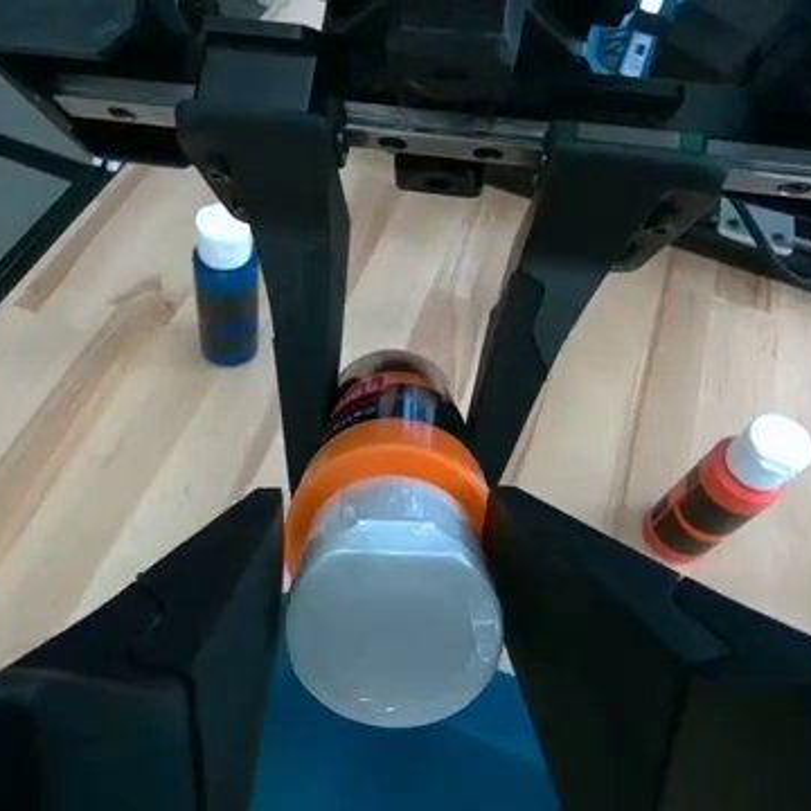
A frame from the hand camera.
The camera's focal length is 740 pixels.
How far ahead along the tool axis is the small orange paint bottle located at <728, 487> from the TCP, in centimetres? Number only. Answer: 19.0
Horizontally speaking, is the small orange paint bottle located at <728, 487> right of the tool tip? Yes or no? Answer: Yes
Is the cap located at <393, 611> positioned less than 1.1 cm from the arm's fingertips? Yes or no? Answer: No
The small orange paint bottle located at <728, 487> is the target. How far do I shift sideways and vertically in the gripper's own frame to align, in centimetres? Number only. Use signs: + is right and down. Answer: 16.2, 9.3
